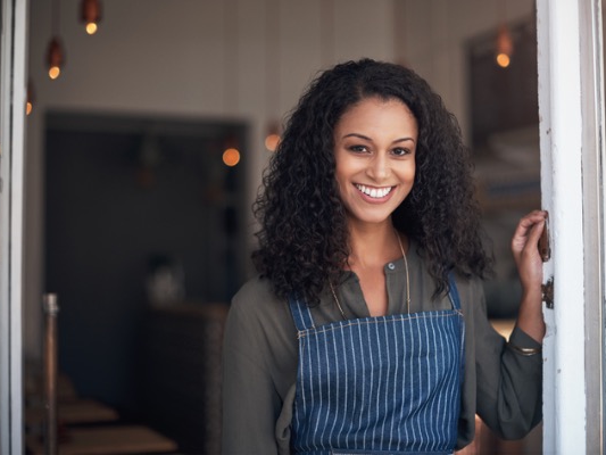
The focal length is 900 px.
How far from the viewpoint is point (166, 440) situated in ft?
10.6

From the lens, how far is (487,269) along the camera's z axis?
2.10 m

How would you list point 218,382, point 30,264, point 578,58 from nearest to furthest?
point 578,58, point 218,382, point 30,264

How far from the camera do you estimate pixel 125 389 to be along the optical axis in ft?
22.0

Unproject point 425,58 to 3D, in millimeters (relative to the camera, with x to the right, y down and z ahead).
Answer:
(907, -1247, 6617)

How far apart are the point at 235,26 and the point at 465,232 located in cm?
513

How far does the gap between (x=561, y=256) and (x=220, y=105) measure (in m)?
5.26

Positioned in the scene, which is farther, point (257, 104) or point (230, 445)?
point (257, 104)

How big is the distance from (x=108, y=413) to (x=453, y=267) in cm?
220

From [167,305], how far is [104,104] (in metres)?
1.55

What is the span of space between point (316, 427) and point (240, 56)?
210 inches

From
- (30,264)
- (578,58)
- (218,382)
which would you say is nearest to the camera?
(578,58)

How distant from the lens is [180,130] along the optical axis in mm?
6926

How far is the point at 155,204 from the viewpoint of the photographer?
688cm

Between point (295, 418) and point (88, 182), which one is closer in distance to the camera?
point (295, 418)

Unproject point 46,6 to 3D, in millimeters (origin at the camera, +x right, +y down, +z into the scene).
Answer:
(-1746, -1503, 6102)

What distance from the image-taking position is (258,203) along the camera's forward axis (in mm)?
2122

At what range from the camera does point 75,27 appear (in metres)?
6.29

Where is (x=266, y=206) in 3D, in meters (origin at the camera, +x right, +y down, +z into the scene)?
(-0.08, -0.05, 2.05)

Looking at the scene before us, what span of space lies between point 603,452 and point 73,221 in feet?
17.6

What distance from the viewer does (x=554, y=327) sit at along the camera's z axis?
182 cm

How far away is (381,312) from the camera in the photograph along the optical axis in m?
1.93

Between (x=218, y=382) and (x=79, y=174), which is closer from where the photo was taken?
(x=218, y=382)
